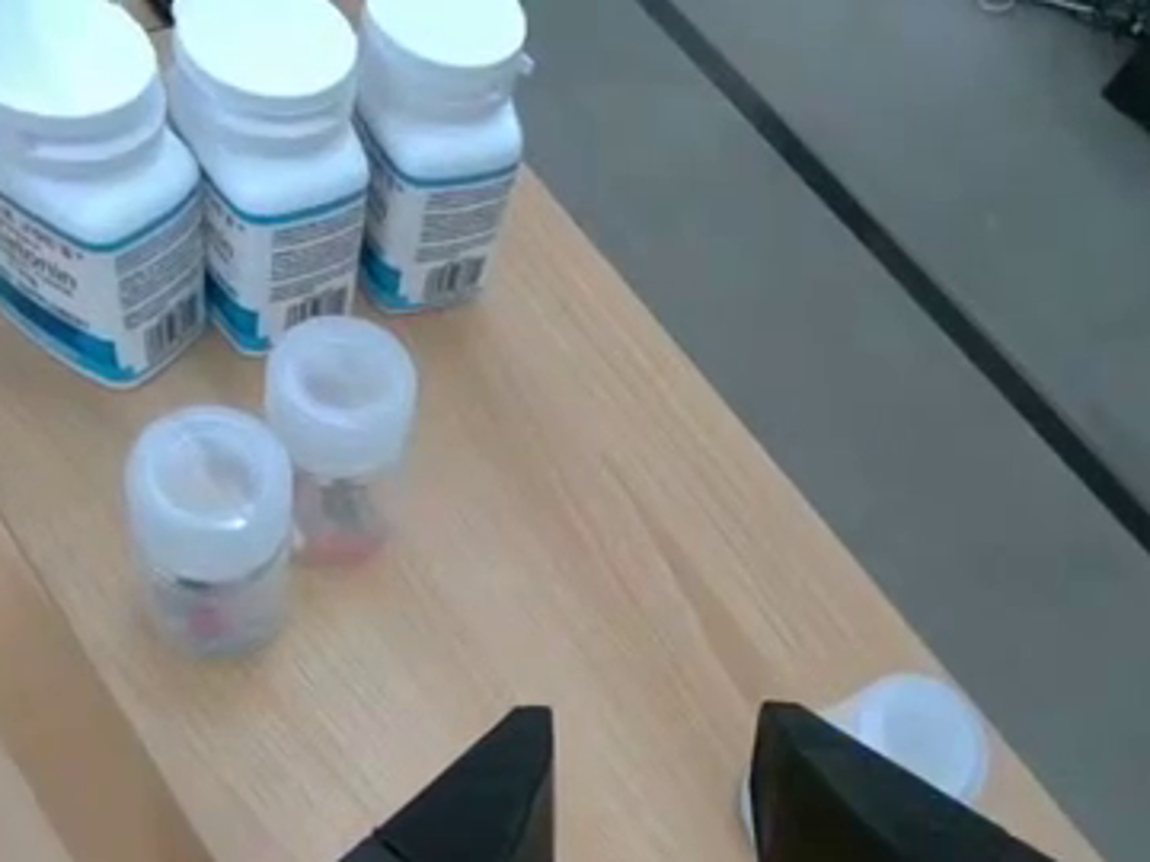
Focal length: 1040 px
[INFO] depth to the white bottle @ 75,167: 21 cm
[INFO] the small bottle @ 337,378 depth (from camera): 23 cm
